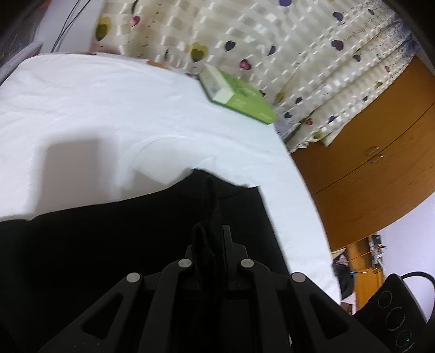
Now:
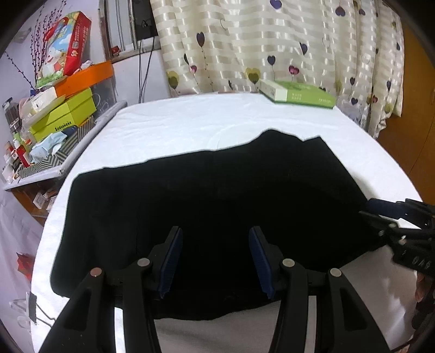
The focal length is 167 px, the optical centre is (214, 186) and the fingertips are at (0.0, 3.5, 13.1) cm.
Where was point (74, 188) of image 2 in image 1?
out of view
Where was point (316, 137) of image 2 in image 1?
[252, 187]
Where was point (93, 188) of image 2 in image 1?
out of view
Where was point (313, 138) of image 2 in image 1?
[249, 187]
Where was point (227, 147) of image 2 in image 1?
[137, 193]
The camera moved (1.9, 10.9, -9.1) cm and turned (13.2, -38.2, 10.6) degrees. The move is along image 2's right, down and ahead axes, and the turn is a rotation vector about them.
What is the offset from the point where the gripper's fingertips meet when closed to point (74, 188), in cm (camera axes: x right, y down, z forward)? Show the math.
In image 1: out of view, so can't triangulate
Estimated depth: about 17.3 cm
Right of the camera: about -19.7 cm
Down from the camera: about 0.2 cm
From the fingertips = (right, down, depth) - fingertips = (-19.7, 0.2, 17.3) - (0.0, 3.5, 13.1) = (-19.7, -3.3, 4.2) cm
If I closed now, would that point be between the fingertips? no
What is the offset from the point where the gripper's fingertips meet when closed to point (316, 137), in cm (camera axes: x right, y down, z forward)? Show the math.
In image 1: (252, 187)
Lens distortion: too large to triangulate
Estimated depth: about 24.3 cm
Right of the camera: about 17.7 cm
Down from the camera: about -8.6 cm
From the fingertips = (right, down, depth) - fingertips = (17.7, -8.6, 24.3) - (0.0, 3.5, 13.1) = (17.7, -12.1, 11.2) cm
If I closed now, would that point be between the fingertips? no
